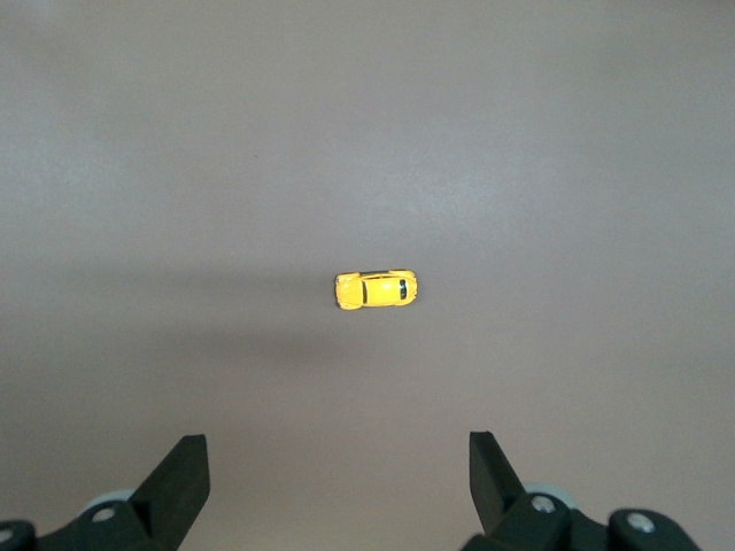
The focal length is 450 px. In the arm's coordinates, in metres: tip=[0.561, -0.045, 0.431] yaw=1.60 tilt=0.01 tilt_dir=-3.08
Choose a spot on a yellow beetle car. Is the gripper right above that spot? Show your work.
Yellow beetle car: at (392, 287)
Where the gripper would land: (359, 291)
Gap right in the picture ≈ 0.043 m
Gap up in the picture ≈ 0.004 m
Picture right, in the arm's axes = (cos(yaw), sin(yaw)) = (cos(1.60), sin(1.60)) = (-0.029, 1.000)
Picture up, in the arm's axes = (-sin(yaw), cos(yaw)) = (-1.000, -0.029)
Move = gap right * picture right + gap up * picture up = 0.043 * (-0.029, 1.000) + 0.004 * (-1.000, -0.029) = (-0.005, 0.043) m
Target = tip + move = (0.561, -0.045) + (-0.005, 0.043) = (0.556, -0.002) m
Length of the move = sqrt((-0.005)^2 + 0.043^2) = 0.043 m
Lined up (within 0.02 m)? 0.043 >= 0.02, so no
